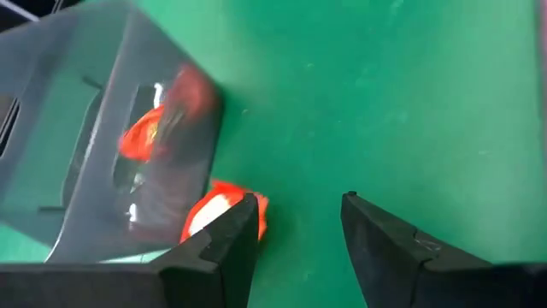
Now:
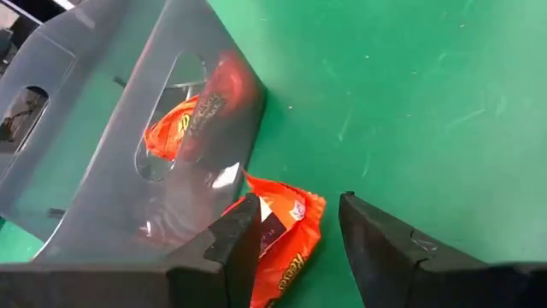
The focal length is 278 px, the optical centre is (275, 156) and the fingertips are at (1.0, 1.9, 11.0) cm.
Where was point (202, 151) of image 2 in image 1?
[171, 154]
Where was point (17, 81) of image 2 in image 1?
out of view
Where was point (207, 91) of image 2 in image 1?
[170, 102]
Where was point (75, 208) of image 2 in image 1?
[73, 212]
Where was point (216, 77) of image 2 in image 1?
[177, 87]
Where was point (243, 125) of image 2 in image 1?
[204, 127]
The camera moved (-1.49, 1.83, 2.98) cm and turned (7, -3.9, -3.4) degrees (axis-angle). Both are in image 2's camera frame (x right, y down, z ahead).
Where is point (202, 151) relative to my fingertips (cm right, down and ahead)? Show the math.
In image 1: (171, 154)
Lens distortion: small
With the camera's turn undone = (171, 154) rotated by (-7, 3.9, 3.4) degrees = (191, 182)
Shift in y = 182 - 151 = 31 px
Pixels from centre = 182 - 156 = 26 px
Depth = (focal length * move down - pixels from centre * move ahead) / shift = (278 * 1.83 - 26 * 2.98) / 31 = (508.74 - 77.48) / 31 = 431.26 / 31 = 13.9 cm
Right of the camera = (x - centre x) * depth / focal length = (202 - 275) * 13.9 / 278 = -3.7 cm
Down from the camera = (y - centre y) * depth / focal length = (151 - 156) * 13.9 / 278 = -0.2 cm
From the fingertips = (right, down, depth) - fingertips = (-3.7, -0.2, 13.9) - (1.0, 1.9, 11.0) = (-4.7, -2.1, 2.9) cm
If I closed now, would that point be between the fingertips? no
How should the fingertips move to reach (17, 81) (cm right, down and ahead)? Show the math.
In image 1: out of view, so can't triangulate
Depth: about 21.6 cm
Right of the camera: about -20.4 cm
Down from the camera: about -5.9 cm
From the fingertips = (right, down, depth) - fingertips = (-20.4, -5.9, 21.6) - (1.0, 1.9, 11.0) = (-21.4, -7.8, 10.6) cm
If I closed now, would that point be between the fingertips? no
